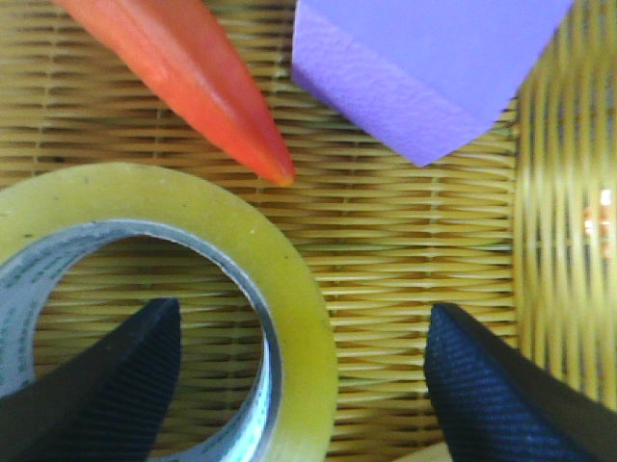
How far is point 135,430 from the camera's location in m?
0.090

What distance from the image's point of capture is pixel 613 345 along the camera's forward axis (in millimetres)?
155

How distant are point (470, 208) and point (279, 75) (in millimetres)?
90

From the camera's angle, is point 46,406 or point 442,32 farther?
point 442,32

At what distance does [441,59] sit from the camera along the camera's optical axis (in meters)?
0.122

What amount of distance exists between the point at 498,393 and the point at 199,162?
0.422 feet

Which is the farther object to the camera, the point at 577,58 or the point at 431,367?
the point at 577,58

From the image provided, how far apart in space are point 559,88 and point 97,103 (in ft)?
0.552

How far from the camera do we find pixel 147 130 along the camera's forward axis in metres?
0.172

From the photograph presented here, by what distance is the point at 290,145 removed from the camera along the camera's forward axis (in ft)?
0.582

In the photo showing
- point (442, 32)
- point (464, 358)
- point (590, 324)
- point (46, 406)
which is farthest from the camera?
point (590, 324)

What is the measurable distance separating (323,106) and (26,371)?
0.445ft

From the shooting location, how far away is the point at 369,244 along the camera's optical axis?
0.591 ft

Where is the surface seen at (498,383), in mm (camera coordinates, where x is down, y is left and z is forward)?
(28, -33, 81)

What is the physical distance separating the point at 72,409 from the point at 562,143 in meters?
0.174

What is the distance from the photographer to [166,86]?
0.152 m

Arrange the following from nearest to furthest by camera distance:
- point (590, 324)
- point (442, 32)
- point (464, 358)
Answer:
point (464, 358)
point (442, 32)
point (590, 324)

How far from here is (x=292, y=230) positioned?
0.577 feet

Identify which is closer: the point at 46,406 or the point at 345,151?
the point at 46,406

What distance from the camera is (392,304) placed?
179mm

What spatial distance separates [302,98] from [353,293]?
0.076 m

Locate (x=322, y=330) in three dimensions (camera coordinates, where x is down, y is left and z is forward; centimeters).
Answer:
(3.0, -0.5, 12.9)

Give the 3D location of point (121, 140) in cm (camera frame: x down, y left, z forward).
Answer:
(-2.9, 6.6, 17.2)
